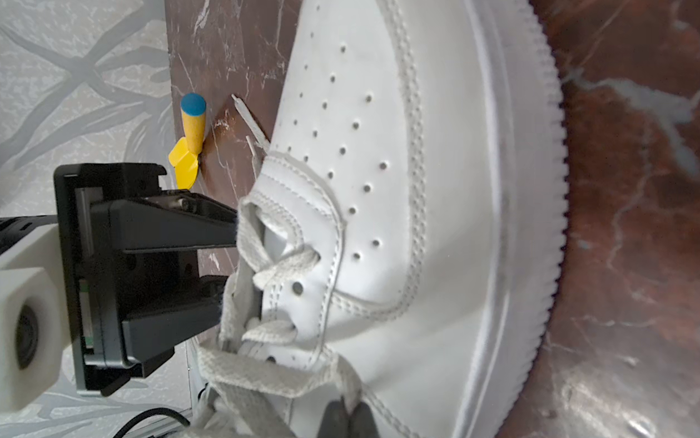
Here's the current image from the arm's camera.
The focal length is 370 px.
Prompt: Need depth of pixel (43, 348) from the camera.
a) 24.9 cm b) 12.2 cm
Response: b) 12.2 cm

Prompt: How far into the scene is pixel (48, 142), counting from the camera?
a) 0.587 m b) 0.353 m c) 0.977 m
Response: a) 0.587 m

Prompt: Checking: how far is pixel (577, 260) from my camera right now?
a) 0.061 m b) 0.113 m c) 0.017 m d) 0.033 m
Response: b) 0.113 m

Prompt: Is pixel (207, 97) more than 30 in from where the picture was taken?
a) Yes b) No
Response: b) No

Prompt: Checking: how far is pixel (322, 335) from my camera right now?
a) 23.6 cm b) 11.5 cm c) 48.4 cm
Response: b) 11.5 cm

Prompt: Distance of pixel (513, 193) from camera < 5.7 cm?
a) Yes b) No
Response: b) No

